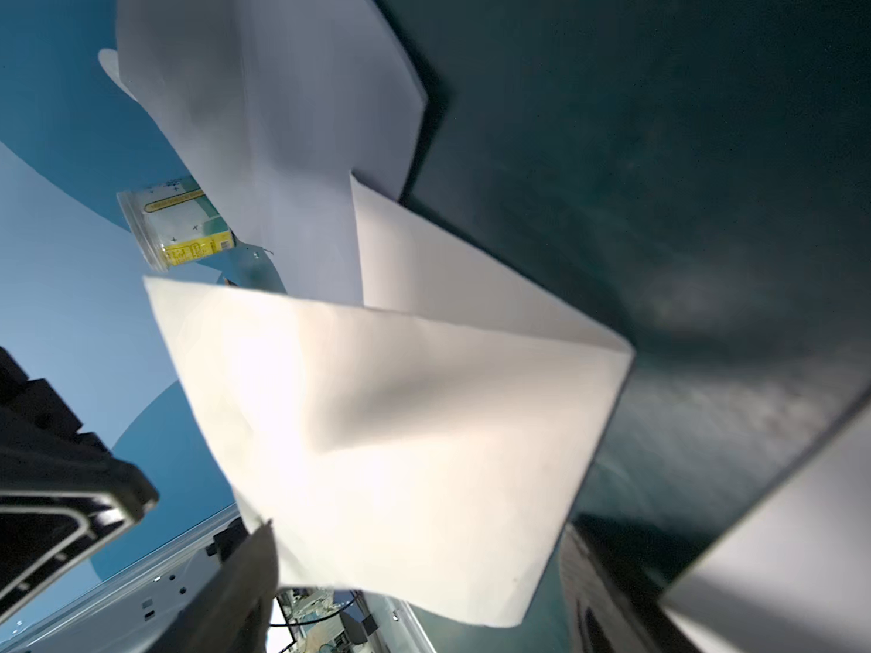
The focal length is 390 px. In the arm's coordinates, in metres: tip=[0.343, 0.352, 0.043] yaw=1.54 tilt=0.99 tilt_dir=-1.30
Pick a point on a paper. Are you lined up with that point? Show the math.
Paper: pixel (463, 464)
Spot straight below the gripper: (479, 502)
Offset right in the picture ~ -0.006 m
Offset up in the picture ~ 0.010 m
Picture right, in the arm's axes = (cos(yaw), sin(yaw)) = (cos(1.54), sin(1.54)) = (0.031, 1.000)
Picture up, in the arm's axes = (-sin(yaw), cos(yaw)) = (-1.000, 0.031)
Move = offset right * picture right + offset up * picture up = -0.006 * (0.031, 1.000) + 0.010 * (-1.000, 0.031) = (-0.010, -0.006) m
Target = tip + move = (0.343, 0.352) + (-0.010, -0.006) = (0.333, 0.346) m
Distance to move = sqrt((-0.010)**2 + (-0.006)**2) = 0.012 m
Lined up (within 0.02 m)? 0.012 < 0.02, so yes
